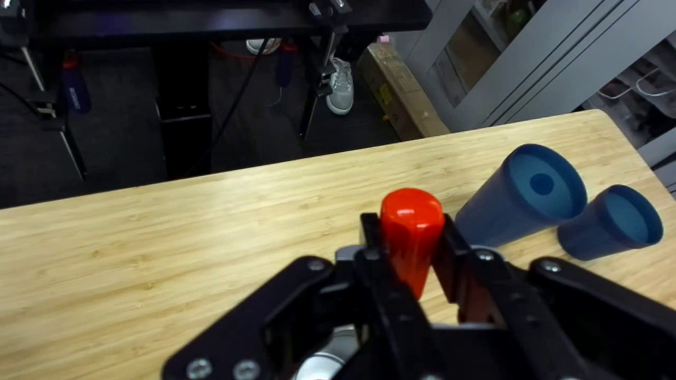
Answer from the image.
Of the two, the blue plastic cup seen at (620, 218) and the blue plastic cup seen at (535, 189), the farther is the blue plastic cup seen at (620, 218).
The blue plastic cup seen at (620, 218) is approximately 7 cm in width.
